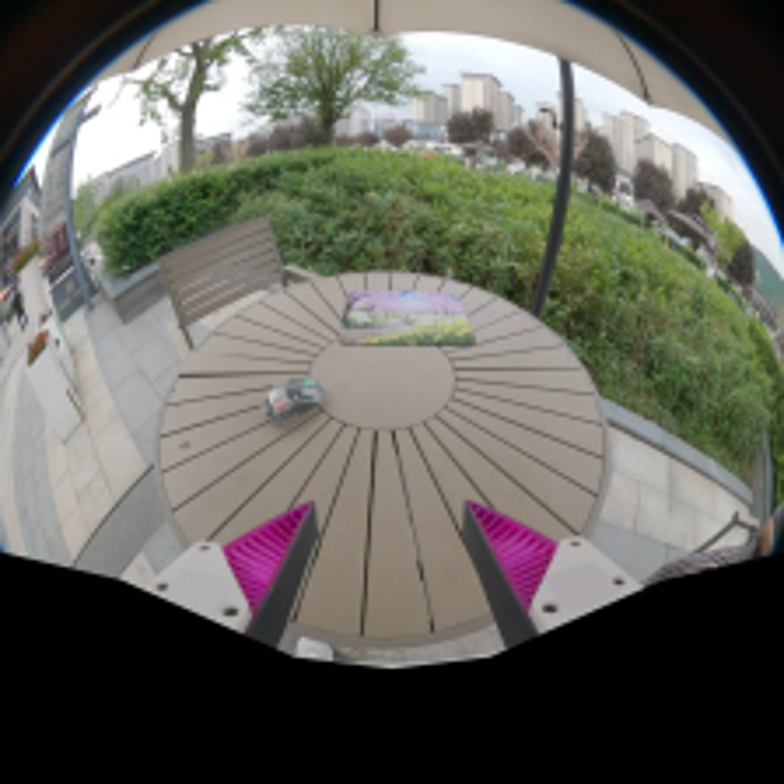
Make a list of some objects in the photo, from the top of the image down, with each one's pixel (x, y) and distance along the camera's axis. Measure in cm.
- brown wooden bench: [222, 267], 98.3 cm
- colorful landscape picture: [372, 316], 64.8 cm

